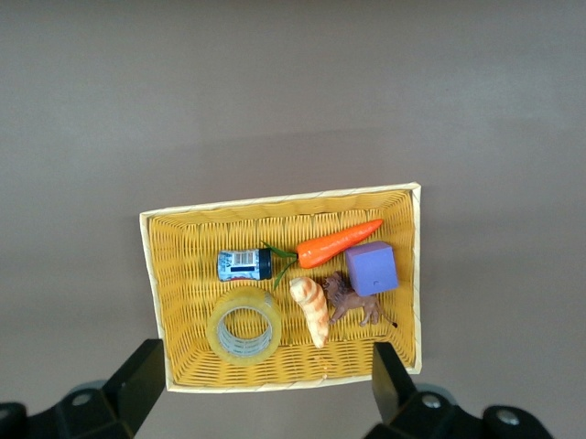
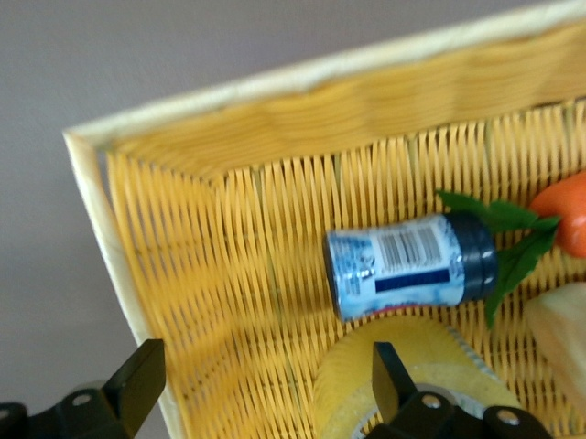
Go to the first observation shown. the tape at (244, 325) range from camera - 23 in
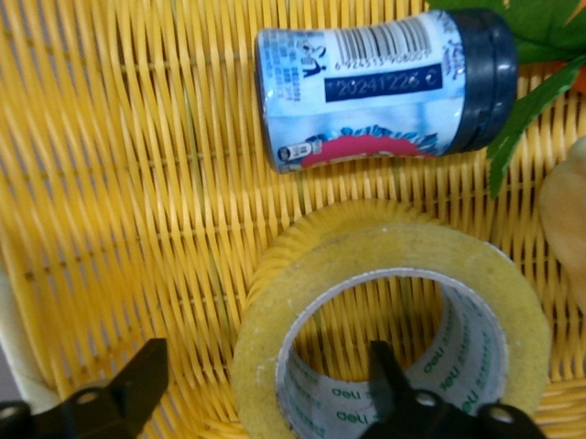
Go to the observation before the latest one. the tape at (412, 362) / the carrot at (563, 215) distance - 4 in
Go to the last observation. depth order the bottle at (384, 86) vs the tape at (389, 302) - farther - The tape
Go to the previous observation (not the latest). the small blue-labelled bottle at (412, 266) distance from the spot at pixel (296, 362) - 4 in
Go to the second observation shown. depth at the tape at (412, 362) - 7 in
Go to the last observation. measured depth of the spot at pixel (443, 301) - 7 in
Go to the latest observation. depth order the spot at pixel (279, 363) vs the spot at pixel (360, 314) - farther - The spot at pixel (360, 314)
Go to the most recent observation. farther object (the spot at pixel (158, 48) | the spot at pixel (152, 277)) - The spot at pixel (152, 277)
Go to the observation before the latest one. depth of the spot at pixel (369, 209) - 8 in
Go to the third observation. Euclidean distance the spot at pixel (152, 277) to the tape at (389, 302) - 4 in
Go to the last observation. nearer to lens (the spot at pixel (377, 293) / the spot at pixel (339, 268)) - The spot at pixel (339, 268)
